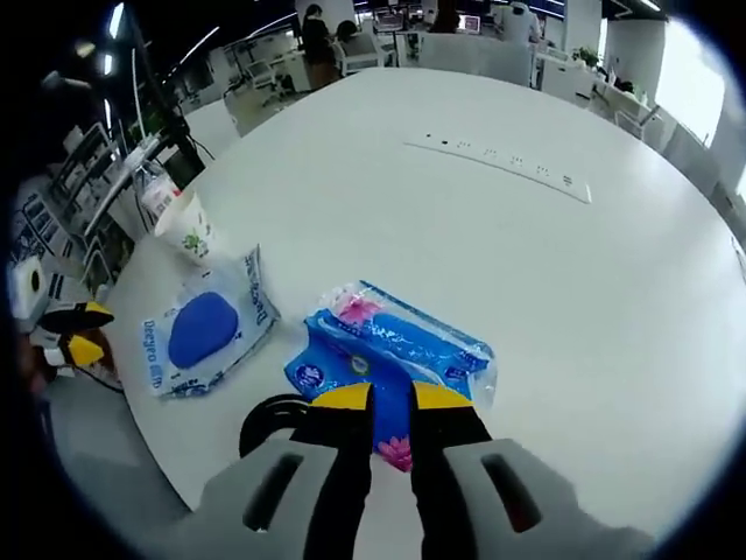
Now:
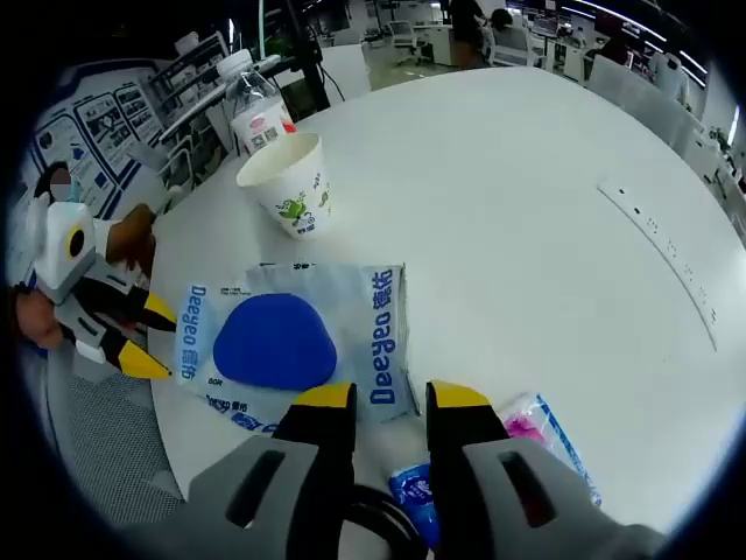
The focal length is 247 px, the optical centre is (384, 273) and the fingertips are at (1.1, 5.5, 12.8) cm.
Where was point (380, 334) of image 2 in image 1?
[253, 285]
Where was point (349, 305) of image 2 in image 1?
[236, 282]
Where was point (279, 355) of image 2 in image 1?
[206, 331]
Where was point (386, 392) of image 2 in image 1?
[262, 313]
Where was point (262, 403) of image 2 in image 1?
[205, 369]
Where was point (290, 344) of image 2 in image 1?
[211, 321]
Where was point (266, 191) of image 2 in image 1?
[172, 235]
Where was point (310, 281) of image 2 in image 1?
[213, 281]
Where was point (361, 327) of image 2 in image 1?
[245, 290]
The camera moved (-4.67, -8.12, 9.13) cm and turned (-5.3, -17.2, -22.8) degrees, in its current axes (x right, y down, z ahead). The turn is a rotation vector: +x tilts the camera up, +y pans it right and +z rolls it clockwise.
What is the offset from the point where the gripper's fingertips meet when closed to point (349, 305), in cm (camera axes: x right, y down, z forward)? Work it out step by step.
Match in image 1: (236, 282)
Lens distortion: too large to triangulate
Depth ≈ 16.7 cm
Right of the camera = (x - centre x) * depth / focal length = (349 - 384) * 16.7 / 247 = -2.4 cm
Down from the camera = (y - centre y) * depth / focal length = (305 - 273) * 16.7 / 247 = 2.2 cm
Offset = (right, down, depth) - fingertips = (-2.4, 2.2, 16.7) - (1.1, 5.5, 12.8) = (-3.5, -3.3, 3.9) cm
Between the fingers? no
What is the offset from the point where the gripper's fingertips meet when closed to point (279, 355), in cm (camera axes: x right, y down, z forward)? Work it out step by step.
Match in image 1: (206, 331)
Lens distortion: too large to triangulate
Depth ≈ 15.5 cm
Right of the camera ≈ -7.4 cm
Down from the camera ≈ 5.7 cm
Offset = (right, down, depth) - fingertips = (-7.4, 5.7, 15.5) - (1.1, 5.5, 12.8) = (-8.5, 0.2, 2.7) cm
Between the fingers? no
